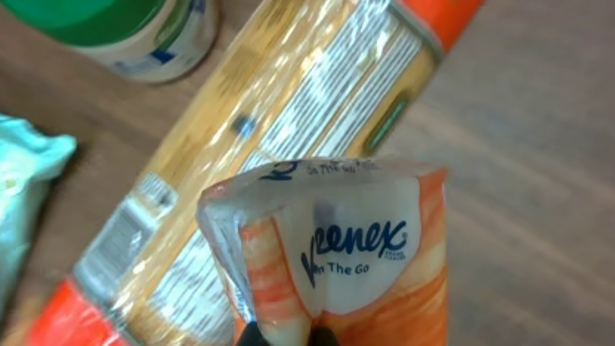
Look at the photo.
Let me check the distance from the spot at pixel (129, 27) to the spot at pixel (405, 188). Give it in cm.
About 13 centimetres.
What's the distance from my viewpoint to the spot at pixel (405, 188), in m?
I'd say 0.10 metres.
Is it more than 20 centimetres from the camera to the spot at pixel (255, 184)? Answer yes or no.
no
